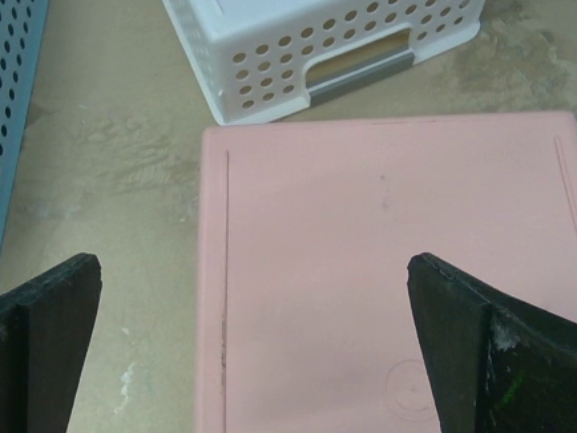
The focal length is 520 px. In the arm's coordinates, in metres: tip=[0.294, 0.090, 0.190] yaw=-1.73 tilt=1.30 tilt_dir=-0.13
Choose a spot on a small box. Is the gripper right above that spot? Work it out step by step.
Small box: pixel (318, 428)
Spot straight below the gripper: (276, 326)
Error right in the image ≈ 0.016 m
Error up in the image ≈ -0.043 m
Image right, in the arm's axes = (cos(yaw), sin(yaw)) = (cos(-1.73), sin(-1.73)) = (-0.159, -0.987)
Image up, in the arm's axes = (-sin(yaw), cos(yaw)) = (0.987, -0.159)
Move = error right * image right + error up * image up = 0.016 * (-0.159, -0.987) + (-0.043) * (0.987, -0.159) = (-0.045, -0.009) m
Target = tip + move = (0.294, 0.090) + (-0.045, -0.009) = (0.249, 0.081) m
Distance to move = sqrt((-0.045)^2 + (-0.009)^2) = 0.046 m
Lined up (within 0.02 m)? 0.046 >= 0.02, so no
